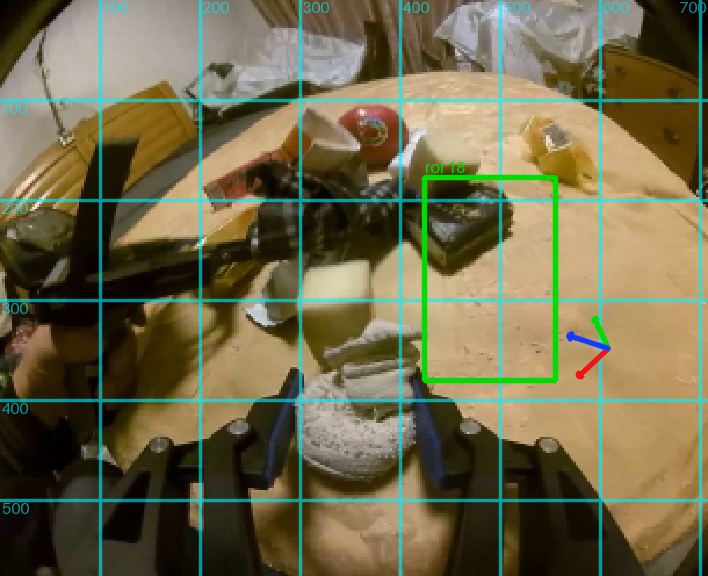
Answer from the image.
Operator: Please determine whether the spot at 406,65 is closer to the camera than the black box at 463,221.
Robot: No.
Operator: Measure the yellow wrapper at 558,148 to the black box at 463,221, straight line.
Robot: 138 millimeters.
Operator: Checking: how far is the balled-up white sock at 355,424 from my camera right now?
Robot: 92 millimeters.
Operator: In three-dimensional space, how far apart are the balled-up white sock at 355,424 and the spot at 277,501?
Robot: 57 millimeters.
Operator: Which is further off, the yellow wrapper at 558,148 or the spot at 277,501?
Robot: The yellow wrapper at 558,148.
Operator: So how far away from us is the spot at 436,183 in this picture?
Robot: 170 millimeters.
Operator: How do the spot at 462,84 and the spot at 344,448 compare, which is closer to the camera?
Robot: The spot at 344,448.
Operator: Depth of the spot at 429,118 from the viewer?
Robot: 397 millimeters.
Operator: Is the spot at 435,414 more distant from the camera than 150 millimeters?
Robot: No.
